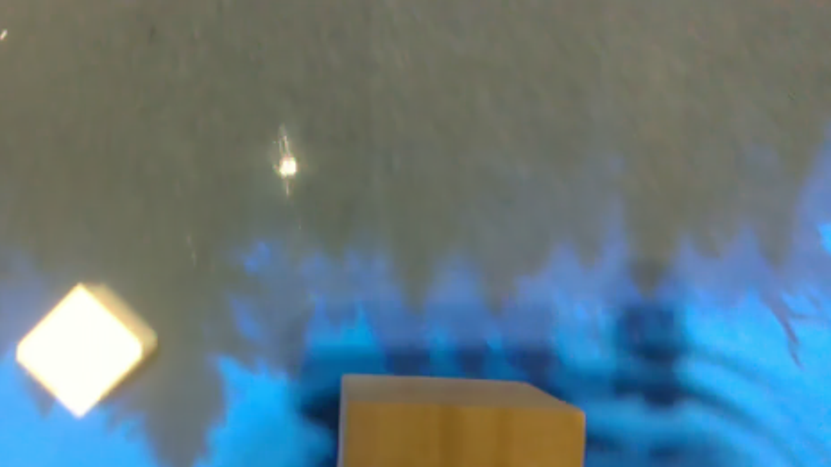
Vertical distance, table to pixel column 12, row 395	0.00 meters
